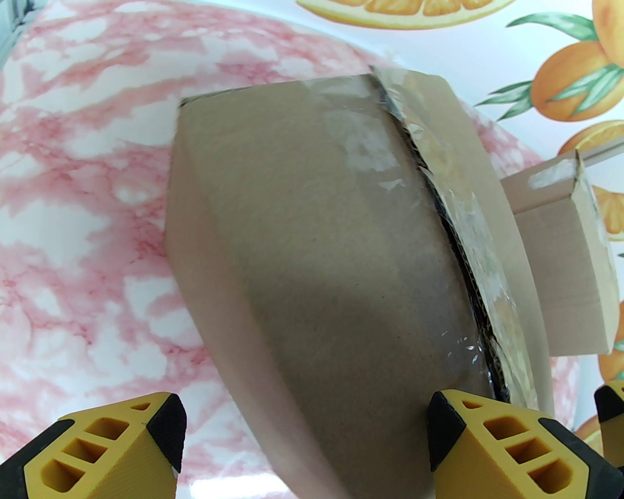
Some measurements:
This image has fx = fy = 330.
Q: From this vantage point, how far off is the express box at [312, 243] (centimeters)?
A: Approx. 8.3 centimeters.
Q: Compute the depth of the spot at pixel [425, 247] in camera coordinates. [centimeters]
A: Approx. 9.6 centimeters.
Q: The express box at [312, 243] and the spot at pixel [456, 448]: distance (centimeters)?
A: Approx. 6.9 centimeters.
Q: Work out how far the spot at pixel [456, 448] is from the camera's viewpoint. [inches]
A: Approx. 2.7 inches.
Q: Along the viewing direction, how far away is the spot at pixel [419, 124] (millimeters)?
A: Approx. 104 millimeters.
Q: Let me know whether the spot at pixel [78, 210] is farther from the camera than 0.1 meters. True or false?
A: True.
